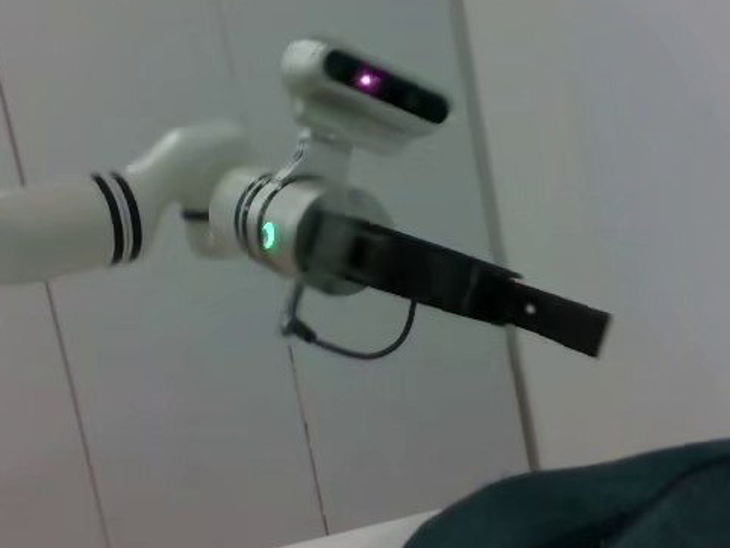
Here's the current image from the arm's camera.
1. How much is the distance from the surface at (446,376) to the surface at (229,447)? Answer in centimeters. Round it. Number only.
39
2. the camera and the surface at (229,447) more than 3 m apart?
no
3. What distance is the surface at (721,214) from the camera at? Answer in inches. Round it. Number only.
33
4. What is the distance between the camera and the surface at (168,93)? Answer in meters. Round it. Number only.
1.43
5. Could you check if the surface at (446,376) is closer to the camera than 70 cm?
no
